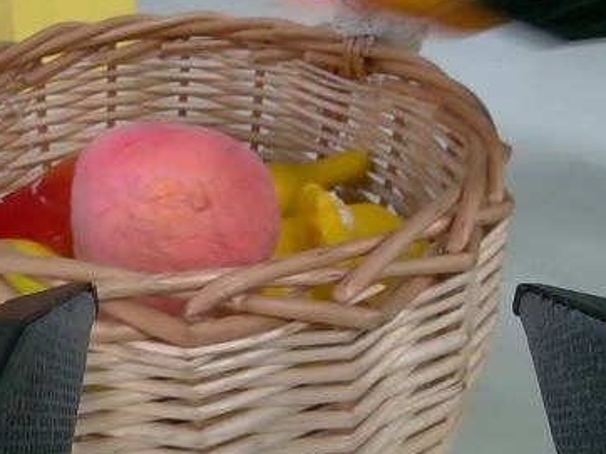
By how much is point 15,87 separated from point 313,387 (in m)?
0.178

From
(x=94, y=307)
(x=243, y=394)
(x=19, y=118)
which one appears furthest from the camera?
(x=19, y=118)

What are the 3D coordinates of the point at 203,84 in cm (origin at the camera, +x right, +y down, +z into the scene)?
(-4.4, -6.2, 29.1)

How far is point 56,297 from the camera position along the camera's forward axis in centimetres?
9.0

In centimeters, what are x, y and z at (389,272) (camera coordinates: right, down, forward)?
(1.8, 1.0, 14.3)

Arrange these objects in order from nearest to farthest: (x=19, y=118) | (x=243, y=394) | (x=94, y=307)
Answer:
(x=94, y=307) → (x=243, y=394) → (x=19, y=118)

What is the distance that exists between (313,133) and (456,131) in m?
0.079

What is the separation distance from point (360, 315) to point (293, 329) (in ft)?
0.045

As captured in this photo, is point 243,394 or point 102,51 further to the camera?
point 102,51

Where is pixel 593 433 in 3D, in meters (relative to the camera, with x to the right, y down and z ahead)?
(0.037, 0.026, 0.085)

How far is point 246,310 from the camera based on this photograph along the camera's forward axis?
13.1 cm

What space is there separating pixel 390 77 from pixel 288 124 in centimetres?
5.3

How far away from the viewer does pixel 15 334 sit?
7.4 centimetres

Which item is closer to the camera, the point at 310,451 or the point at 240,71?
the point at 310,451

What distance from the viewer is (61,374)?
0.276 feet

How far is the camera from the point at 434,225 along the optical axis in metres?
0.157

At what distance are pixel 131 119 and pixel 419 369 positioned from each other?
0.181 metres

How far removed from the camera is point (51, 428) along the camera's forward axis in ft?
0.259

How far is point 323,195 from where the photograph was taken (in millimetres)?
222

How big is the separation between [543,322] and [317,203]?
0.124 meters

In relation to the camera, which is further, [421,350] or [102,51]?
[102,51]

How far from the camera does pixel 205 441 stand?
139 mm

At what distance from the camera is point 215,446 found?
5.70 inches
